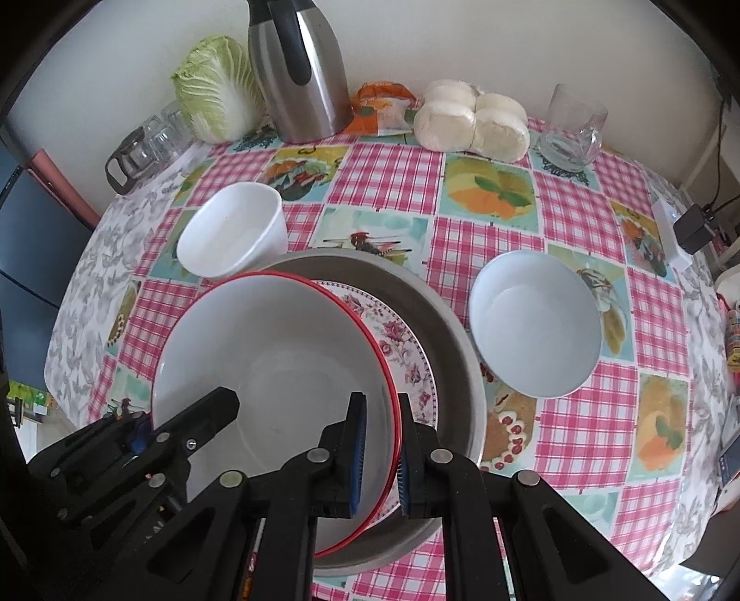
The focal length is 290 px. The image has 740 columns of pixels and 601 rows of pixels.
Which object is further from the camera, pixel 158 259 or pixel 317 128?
pixel 317 128

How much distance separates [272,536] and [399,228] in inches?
10.93

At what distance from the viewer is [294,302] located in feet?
0.390

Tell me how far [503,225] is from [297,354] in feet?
0.815

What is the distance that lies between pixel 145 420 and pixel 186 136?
0.583 meters

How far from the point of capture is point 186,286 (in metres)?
0.285

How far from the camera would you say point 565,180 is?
0.287 meters

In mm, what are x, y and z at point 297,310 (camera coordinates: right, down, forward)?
(-34, -7, 123)

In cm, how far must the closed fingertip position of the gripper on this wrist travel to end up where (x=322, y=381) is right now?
3.1

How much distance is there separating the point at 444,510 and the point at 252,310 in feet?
0.373

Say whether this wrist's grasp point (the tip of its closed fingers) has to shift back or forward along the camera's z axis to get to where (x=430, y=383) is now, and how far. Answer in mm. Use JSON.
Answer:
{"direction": "forward", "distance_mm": 36}

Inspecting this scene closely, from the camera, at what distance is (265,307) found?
12.4 cm

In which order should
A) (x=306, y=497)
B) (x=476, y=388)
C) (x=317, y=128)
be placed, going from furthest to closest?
(x=317, y=128)
(x=476, y=388)
(x=306, y=497)

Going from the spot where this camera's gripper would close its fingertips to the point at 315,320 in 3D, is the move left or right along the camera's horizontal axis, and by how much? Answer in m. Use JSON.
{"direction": "left", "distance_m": 0.027}

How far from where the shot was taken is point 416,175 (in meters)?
0.299

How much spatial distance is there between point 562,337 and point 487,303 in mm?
72

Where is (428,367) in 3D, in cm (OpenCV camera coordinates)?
(3.2, 2.5, 16.8)

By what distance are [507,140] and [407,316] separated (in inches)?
10.61

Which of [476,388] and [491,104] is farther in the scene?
[491,104]

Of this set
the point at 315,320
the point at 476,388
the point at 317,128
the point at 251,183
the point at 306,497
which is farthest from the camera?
the point at 317,128

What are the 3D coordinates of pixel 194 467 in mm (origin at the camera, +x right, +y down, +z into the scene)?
(-89, 70, 106)

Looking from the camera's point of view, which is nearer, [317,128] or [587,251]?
[587,251]

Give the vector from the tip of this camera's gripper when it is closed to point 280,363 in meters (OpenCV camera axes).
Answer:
(-0.052, -0.016, 0.017)

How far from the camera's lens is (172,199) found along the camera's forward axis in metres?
0.356

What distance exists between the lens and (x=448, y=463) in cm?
7.4

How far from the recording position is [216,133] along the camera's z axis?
0.340m

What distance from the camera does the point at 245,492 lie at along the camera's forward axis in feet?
0.203
